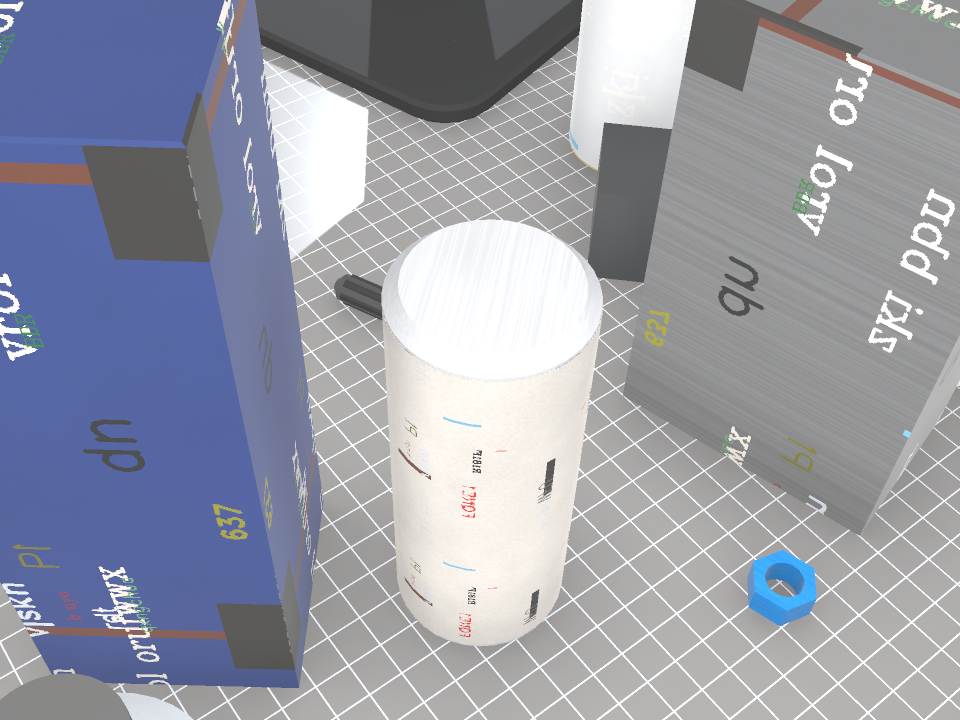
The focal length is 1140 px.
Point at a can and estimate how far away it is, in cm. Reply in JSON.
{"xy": [486, 421], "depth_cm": 26.7}
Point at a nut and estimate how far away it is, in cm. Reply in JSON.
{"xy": [788, 574], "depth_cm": 36.9}
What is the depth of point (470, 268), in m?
0.273
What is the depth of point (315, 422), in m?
0.411
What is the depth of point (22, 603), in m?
0.307
